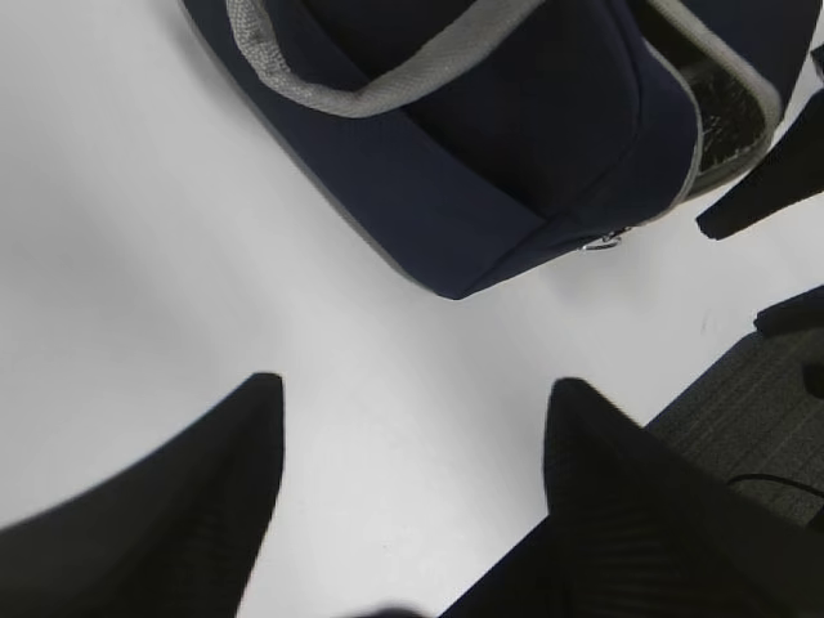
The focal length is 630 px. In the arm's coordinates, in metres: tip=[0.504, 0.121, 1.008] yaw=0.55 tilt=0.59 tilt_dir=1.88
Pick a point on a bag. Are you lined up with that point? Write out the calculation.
Bag: at (489, 128)
Spot straight below the gripper: (351, 439)
Offset right in the picture: about 0.034 m
Offset up in the picture: about 0.107 m
Picture right, in the arm's axes = (cos(yaw), sin(yaw)) = (cos(0.55), sin(0.55)) = (0.853, 0.523)
Picture up, in the arm's axes = (-sin(yaw), cos(yaw)) = (-0.523, 0.853)
Move = offset right * picture right + offset up * picture up = 0.034 * (0.853, 0.523) + 0.107 * (-0.523, 0.853) = (-0.027, 0.109) m
New position = tip + move = (0.504, 0.121) + (-0.027, 0.109) = (0.477, 0.230) m
Length of the move = sqrt((-0.027)^2 + 0.109^2) = 0.112 m
Lined up (within 0.02 m)? 0.112 >= 0.02, so no
